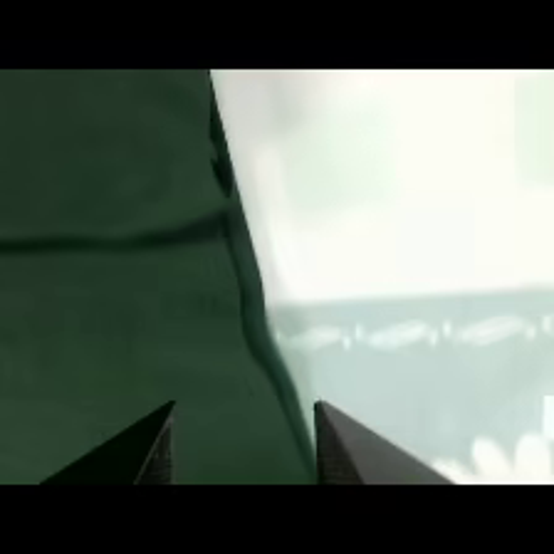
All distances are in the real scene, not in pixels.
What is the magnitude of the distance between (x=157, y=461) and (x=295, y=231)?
4.69 inches

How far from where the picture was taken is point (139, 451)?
0.15m

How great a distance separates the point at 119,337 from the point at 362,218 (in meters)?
0.13

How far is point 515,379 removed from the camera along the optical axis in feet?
0.79

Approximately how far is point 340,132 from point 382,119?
0.052 ft

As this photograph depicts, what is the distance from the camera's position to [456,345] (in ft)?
0.80

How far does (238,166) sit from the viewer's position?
0.770 ft

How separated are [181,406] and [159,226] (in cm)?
9.5

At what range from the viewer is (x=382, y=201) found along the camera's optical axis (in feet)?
0.73

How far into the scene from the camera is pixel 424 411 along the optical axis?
26.2 centimetres

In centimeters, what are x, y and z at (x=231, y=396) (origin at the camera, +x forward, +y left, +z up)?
(28.2, 0.5, -4.4)

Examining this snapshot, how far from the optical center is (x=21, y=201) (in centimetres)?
26.4

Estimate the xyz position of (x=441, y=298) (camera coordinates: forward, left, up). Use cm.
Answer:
(23.5, -8.3, 0.4)

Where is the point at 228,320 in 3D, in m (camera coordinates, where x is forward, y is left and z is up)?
(0.264, 0.005, -0.006)

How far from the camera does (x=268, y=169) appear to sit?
232mm

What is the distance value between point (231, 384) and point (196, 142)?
11.7 centimetres

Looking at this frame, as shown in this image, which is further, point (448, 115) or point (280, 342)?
point (280, 342)

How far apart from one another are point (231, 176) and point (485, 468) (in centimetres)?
17.8

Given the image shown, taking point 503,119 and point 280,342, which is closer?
point 503,119

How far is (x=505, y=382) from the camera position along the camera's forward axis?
244 mm

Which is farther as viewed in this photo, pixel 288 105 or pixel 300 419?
pixel 300 419
